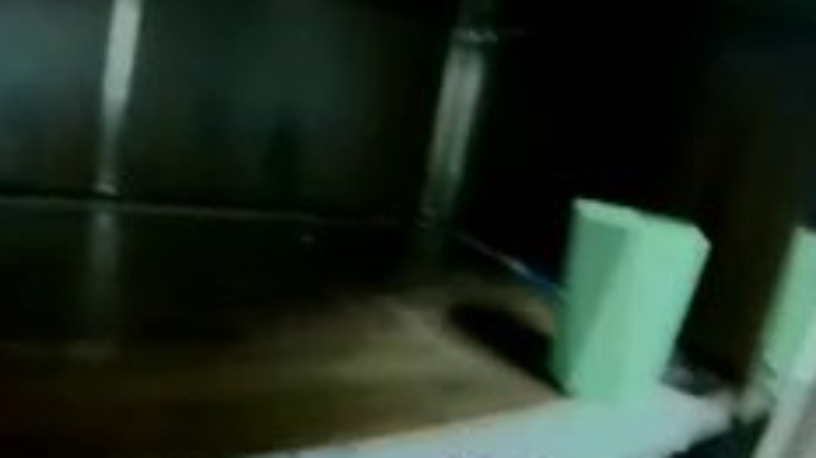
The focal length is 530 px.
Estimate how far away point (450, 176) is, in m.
0.62
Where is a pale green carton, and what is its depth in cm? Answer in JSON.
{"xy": [632, 298], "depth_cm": 23.2}
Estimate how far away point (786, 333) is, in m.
0.27
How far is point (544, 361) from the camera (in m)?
0.29
